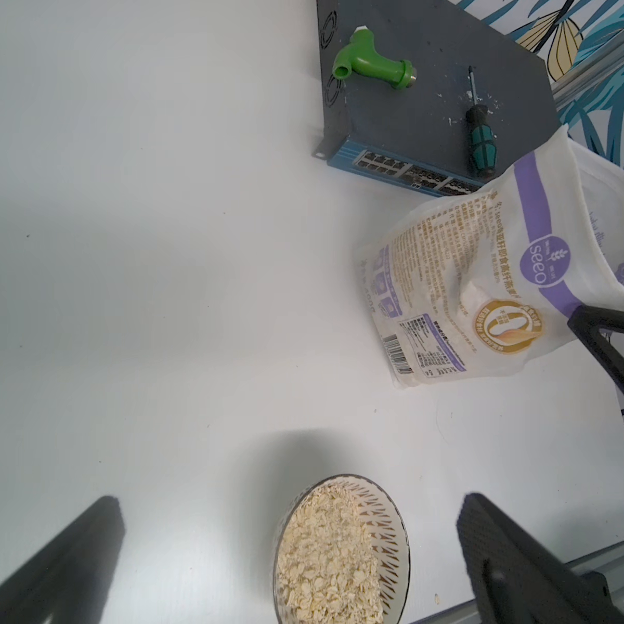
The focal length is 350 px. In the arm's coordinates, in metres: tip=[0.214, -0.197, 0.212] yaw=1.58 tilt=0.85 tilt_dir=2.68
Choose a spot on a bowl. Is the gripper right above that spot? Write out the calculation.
Bowl: pixel (385, 527)
Going straight down, the gripper lands at: (168, 448)
Error right in the image ~ 0.163 m
Error up in the image ~ -0.060 m
Image right, in the arm's axes = (cos(yaw), sin(yaw)) = (cos(1.58), sin(1.58)) = (-0.009, 1.000)
Image up, in the arm's axes = (-sin(yaw), cos(yaw)) = (-1.000, -0.009)
Move = error right * image right + error up * image up = 0.163 * (-0.009, 1.000) + (-0.060) * (-1.000, -0.009) = (0.059, 0.164) m
New position = tip + move = (0.214, -0.197) + (0.059, 0.164) = (0.273, -0.033) m
Distance to move = sqrt(0.059**2 + 0.164**2) = 0.174 m
Lined up (within 0.02 m)? 0.174 >= 0.02, so no
